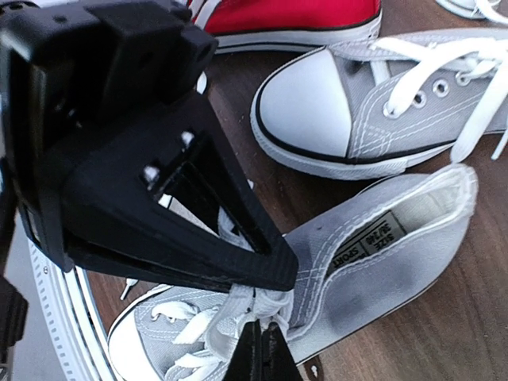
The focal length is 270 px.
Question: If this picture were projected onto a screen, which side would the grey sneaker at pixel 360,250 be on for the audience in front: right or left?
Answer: right

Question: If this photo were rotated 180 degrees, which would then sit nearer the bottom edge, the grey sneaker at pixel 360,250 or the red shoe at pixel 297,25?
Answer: the red shoe

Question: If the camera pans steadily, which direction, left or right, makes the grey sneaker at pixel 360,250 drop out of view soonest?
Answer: left

